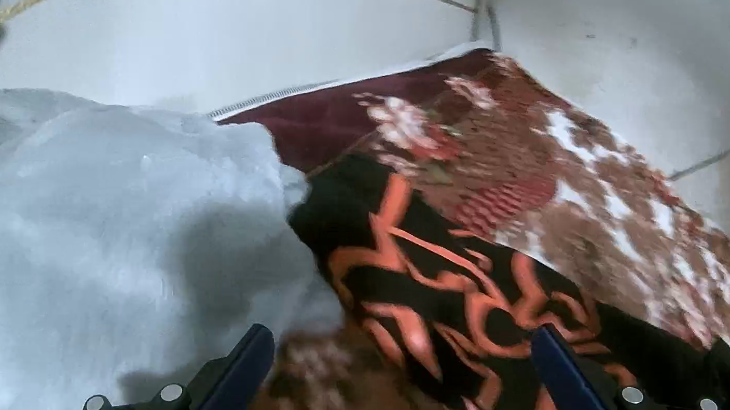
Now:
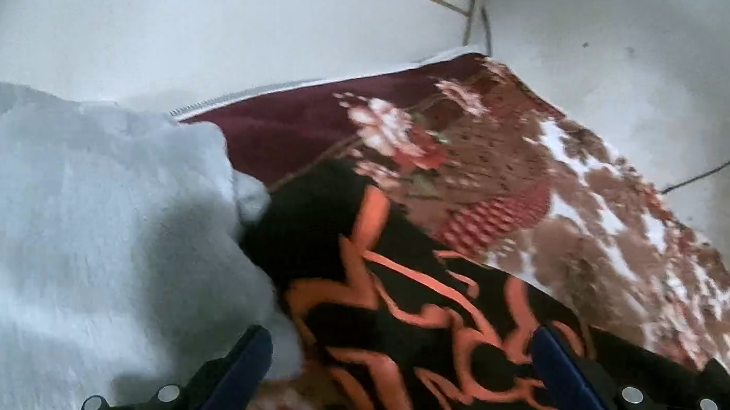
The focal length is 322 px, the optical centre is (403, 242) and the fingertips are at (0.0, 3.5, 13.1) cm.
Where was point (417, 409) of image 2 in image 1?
[438, 358]
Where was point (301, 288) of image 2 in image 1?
[340, 253]
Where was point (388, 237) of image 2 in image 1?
[409, 217]
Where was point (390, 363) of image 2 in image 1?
[415, 317]
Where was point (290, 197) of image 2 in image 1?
[326, 184]
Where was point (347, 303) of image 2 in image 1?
[378, 266]
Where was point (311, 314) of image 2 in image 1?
[348, 275]
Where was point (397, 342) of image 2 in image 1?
[420, 300]
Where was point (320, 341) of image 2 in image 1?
[356, 297]
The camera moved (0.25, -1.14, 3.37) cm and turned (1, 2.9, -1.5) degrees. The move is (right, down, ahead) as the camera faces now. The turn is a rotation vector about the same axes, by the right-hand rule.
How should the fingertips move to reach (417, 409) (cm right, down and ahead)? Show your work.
In image 1: (438, 358)
Lens distortion: too large to triangulate
Depth by eye ≈ 13.9 cm
Right of the camera ≈ 0.7 cm
Down from the camera ≈ 8.0 cm
From the fingertips = (right, down, depth) - fingertips = (0.7, 8.0, 13.9) - (0.0, 3.5, 13.1) = (0.7, 4.5, 0.8) cm
Between the fingers? no
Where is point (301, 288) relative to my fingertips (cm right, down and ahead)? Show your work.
In image 1: (340, 253)
Lens distortion: small
Corrected for the turn = (340, 253) rotated by (-1, -2.9, 1.5) degrees = (322, 257)
Shift in y = 257 - 288 = -31 px
Pixels from centre = 257 - 242 = 15 px
Depth = (focal length * move down - pixels from centre * move ahead) / shift = (322 * (-1.14) - 15 * 3.37) / (-31) = (-367.08 - 50.55) / (-31) = -417.63 / (-31) = 13.5 cm
Right of the camera ≈ -4.5 cm
Down from the camera ≈ 2.0 cm
From the fingertips = (right, down, depth) - fingertips = (-4.5, 2.0, 13.5) - (0.0, 3.5, 13.1) = (-4.5, -1.5, 0.4) cm
Between the fingers? maybe
